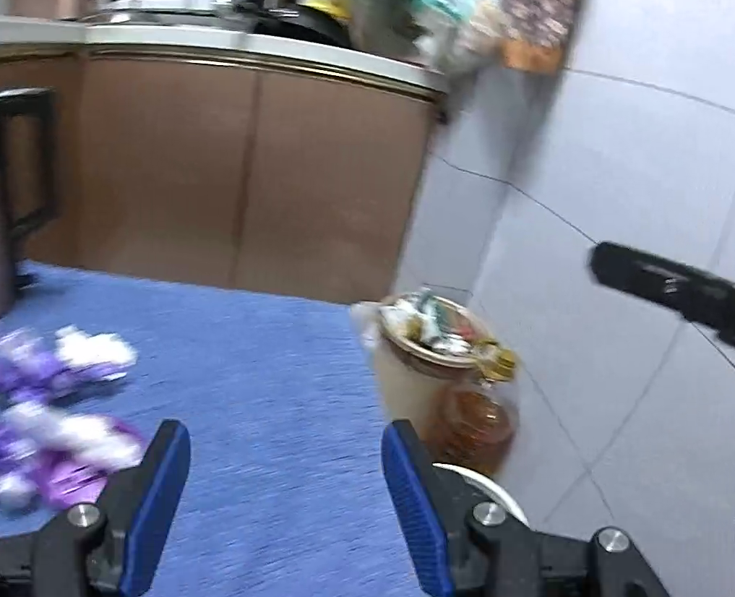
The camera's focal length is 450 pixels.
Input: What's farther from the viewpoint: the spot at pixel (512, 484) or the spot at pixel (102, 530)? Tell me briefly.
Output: The spot at pixel (512, 484) lies farther out.
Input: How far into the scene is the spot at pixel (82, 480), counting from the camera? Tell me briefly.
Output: I'd estimate 9.6 inches.
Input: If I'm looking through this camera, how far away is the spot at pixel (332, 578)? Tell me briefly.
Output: I'd estimate 9.8 inches.
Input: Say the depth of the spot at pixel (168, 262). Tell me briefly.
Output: Approximately 44.8 inches.
